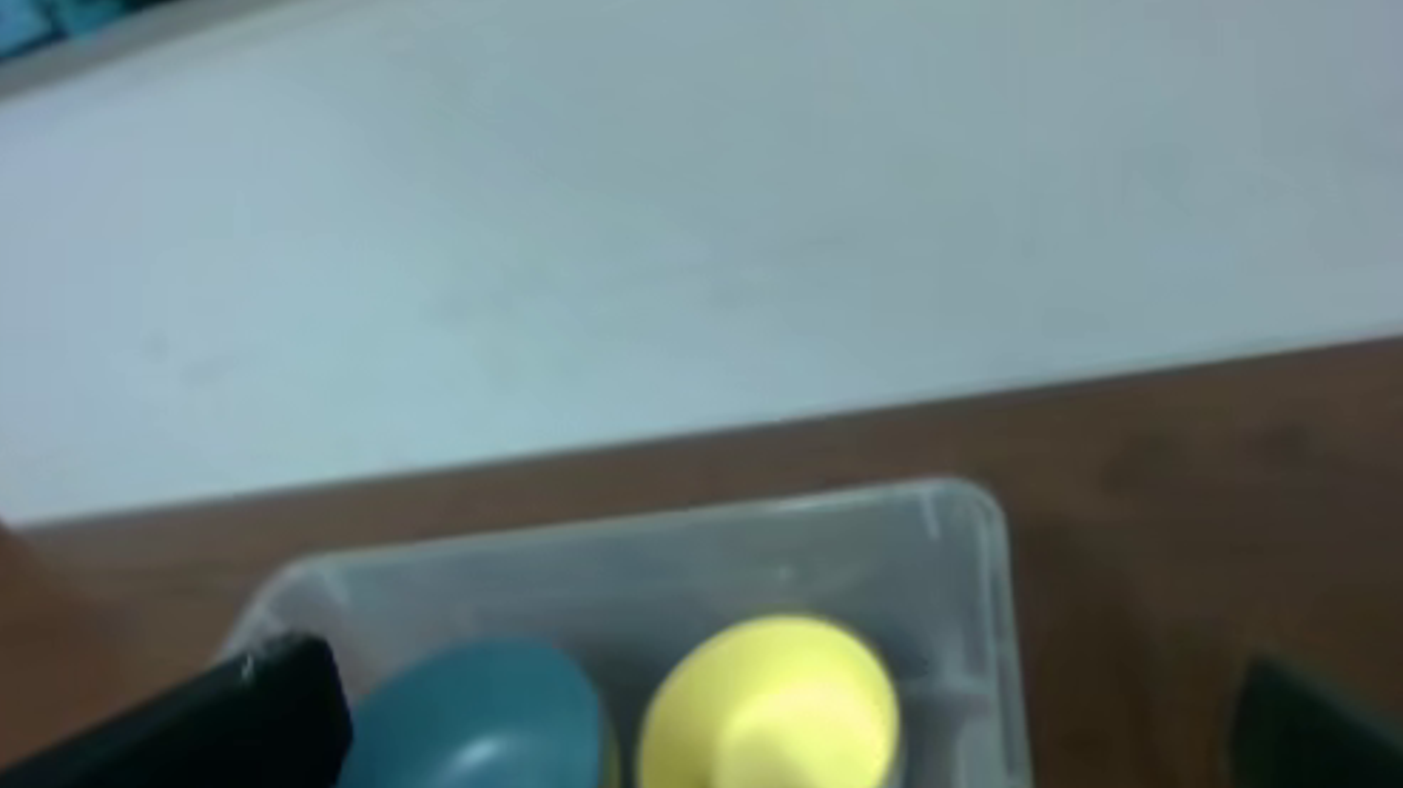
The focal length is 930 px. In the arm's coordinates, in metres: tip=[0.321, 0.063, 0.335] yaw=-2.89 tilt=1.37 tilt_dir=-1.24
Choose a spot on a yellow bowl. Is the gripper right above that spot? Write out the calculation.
Yellow bowl: pixel (769, 732)
Going straight down, the gripper lands: below the image
Gap right in the image ≈ -0.115 m
Gap up in the image ≈ 0.205 m
Image right, in the arm's axes = (cos(yaw), sin(yaw)) = (cos(-2.89), sin(-2.89)) = (-0.969, -0.249)
Image up, in the arm's axes = (-sin(yaw), cos(yaw)) = (0.249, -0.969)
Move = gap right × image right + gap up × image up = -0.115 × (-0.969, -0.249) + 0.205 × (0.249, -0.969) = (0.162, -0.170) m
Goal = tip + move = (0.321, 0.063) + (0.162, -0.170) = (0.483, -0.107) m
Length of the move = √(0.162² + (-0.170)²) = 0.235 m
Lined up (within 0.02 m)? 0.235 ≥ 0.02, so no
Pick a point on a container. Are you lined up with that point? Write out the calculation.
Container: pixel (877, 556)
Going straight down, the gripper lands: below the image
Gap right in the image ≈ -0.037 m
Gap up in the image ≈ 0.238 m
Image right, in the arm's axes = (cos(yaw), sin(yaw)) = (cos(-2.89), sin(-2.89)) = (-0.969, -0.249)
Image up, in the arm's axes = (-sin(yaw), cos(yaw)) = (0.249, -0.969)
Move = gap right × image right + gap up × image up = -0.037 × (-0.969, -0.249) + 0.238 × (0.249, -0.969) = (0.095, -0.221) m
Goal = tip + move = (0.321, 0.063) + (0.095, -0.221) = (0.416, -0.158) m
Length of the move = √(0.095² + (-0.221)²) = 0.241 m
Lined up (within 0.02 m)? 0.241 ≥ 0.02, so no
